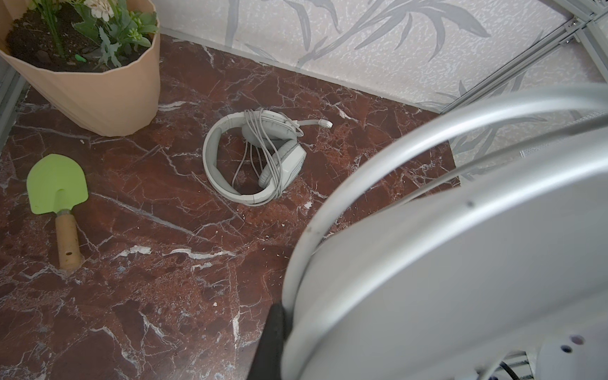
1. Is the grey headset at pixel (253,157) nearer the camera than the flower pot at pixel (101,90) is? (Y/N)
N
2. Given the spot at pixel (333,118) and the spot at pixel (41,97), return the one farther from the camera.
The spot at pixel (333,118) is the more distant one.
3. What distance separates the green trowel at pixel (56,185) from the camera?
The depth is 36.8 cm.
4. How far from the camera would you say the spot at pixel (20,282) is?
32.5 cm.
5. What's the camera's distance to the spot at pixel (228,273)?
About 44.3 cm.
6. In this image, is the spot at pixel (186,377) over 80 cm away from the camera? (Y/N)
N
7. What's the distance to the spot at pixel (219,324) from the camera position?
It's roughly 41.3 cm from the lens.
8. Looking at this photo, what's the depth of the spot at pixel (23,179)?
Roughly 35.8 cm from the viewpoint.
